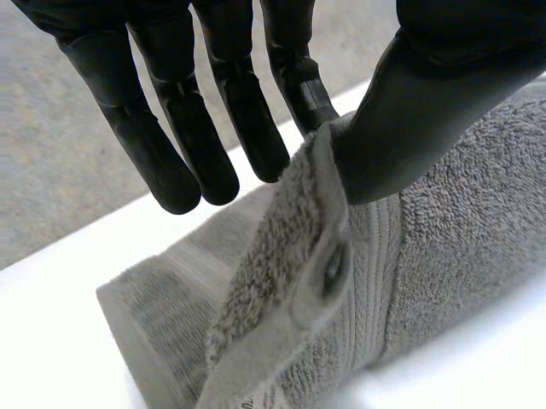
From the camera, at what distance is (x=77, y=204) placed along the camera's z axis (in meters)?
0.568

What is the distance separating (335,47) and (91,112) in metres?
0.579

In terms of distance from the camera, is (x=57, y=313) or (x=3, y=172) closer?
(x=57, y=313)

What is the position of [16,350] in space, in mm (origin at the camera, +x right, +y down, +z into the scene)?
(-281, 157, 363)

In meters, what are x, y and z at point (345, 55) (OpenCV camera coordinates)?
(0.183, -0.385, 0.844)

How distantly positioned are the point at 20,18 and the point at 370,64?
30.07 inches

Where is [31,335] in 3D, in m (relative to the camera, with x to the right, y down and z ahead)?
(-0.276, 0.146, 0.377)

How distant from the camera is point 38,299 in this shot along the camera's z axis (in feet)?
1.421

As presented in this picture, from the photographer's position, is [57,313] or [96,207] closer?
[57,313]

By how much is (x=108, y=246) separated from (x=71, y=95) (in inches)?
9.98

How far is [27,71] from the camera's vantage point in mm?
495

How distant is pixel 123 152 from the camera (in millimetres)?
594

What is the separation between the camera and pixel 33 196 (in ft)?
1.738

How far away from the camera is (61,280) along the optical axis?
0.456m

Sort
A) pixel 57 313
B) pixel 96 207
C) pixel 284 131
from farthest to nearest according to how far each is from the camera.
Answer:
1. pixel 284 131
2. pixel 96 207
3. pixel 57 313

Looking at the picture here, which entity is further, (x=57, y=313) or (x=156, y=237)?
(x=156, y=237)

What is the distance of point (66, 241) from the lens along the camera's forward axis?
548 millimetres

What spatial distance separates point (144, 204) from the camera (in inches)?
23.35

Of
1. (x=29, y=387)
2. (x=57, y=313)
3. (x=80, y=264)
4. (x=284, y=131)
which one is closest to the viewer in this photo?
(x=29, y=387)

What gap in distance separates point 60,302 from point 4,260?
0.198 m

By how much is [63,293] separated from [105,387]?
19.1 centimetres

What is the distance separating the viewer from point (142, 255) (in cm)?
45.4

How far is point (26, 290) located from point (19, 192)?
161mm
